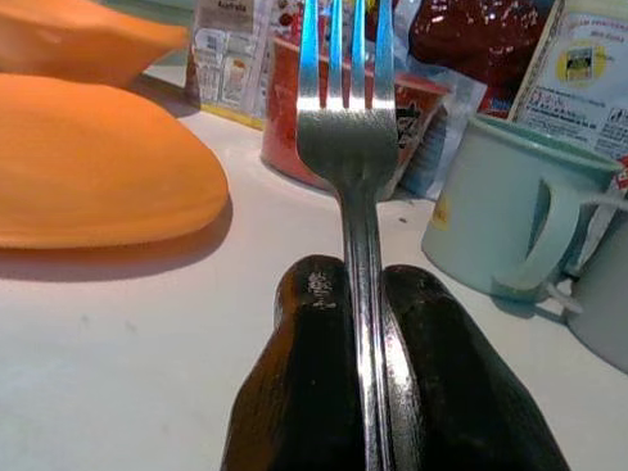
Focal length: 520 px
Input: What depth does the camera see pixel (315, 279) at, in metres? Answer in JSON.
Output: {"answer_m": 0.089}
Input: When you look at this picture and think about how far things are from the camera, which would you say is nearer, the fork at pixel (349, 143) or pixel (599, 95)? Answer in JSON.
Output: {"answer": "fork at pixel (349, 143)"}
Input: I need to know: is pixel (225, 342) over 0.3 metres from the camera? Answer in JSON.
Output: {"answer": false}
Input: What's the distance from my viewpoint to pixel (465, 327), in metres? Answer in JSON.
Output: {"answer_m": 0.076}
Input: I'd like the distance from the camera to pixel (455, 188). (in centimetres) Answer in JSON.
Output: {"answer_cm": 28.2}
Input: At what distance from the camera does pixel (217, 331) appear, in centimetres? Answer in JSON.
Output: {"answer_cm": 17.9}
